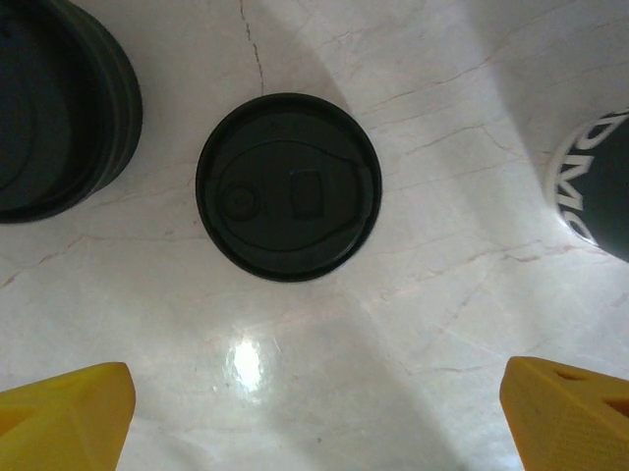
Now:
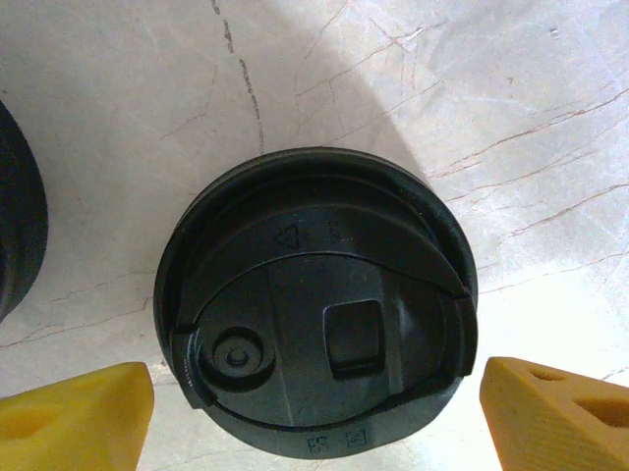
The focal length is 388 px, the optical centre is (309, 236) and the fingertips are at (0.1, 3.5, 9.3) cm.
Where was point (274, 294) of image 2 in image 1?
[263, 163]
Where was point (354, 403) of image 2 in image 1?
[305, 237]
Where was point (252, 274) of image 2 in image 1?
[250, 151]
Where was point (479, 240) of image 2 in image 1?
[385, 155]
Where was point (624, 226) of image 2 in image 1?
[473, 153]
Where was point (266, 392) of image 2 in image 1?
[256, 223]
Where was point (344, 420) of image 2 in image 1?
[299, 247]
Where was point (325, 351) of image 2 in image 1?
[290, 200]
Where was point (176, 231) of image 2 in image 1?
[212, 133]
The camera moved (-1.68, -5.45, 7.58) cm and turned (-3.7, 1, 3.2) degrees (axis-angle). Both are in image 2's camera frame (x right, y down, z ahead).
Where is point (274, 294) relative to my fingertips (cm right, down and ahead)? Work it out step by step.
Same point in image 1: (263, 163)
Lens distortion: small
Corrected for the turn = (263, 163) rotated by (3.7, -1, -3.2) degrees = (251, 139)
Disparity in y = 139 - 294 = -155 px
Pixels from centre = 139 - 236 = -97 px
Depth = (focal length * move down - pixels from centre * move ahead) / disparity = (388 * (-5.45) - (-97) * 7.58) / (-155) = (-2114.6 - (-735.26)) / (-155) = -1379.34 / (-155) = 8.9 cm
Right of the camera = (x - centre x) * depth / focal length = (274 - 309) * 8.9 / 388 = -0.8 cm
Down from the camera = (y - centre y) * depth / focal length = (294 - 236) * 8.9 / 388 = 1.3 cm
Offset = (right, down, depth) - fingertips = (-0.8, 1.3, 8.9) - (0.1, 3.5, 9.3) = (-0.9, -2.2, -0.4) cm
Between the fingers? no
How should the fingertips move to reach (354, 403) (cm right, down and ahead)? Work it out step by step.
Same point in image 1: (305, 237)
Lens distortion: small
Corrected for the turn = (305, 237) rotated by (3.7, -1, -3.2) degrees = (298, 212)
Disparity in y = 212 - 403 = -191 px
Pixels from centre = 212 - 236 = -24 px
Depth = (focal length * move down - pixels from centre * move ahead) / disparity = (388 * (-5.45) - (-24) * 7.58) / (-191) = (-2114.6 - (-181.92)) / (-191) = -1932.68 / (-191) = 10.1 cm
Right of the camera = (x - centre x) * depth / focal length = (354 - 309) * 10.1 / 388 = 1.2 cm
Down from the camera = (y - centre y) * depth / focal length = (403 - 236) * 10.1 / 388 = 4.3 cm
Offset = (right, down, depth) - fingertips = (1.2, 4.3, 10.1) - (0.1, 3.5, 9.3) = (1.1, 0.8, 0.8) cm
Between the fingers? maybe
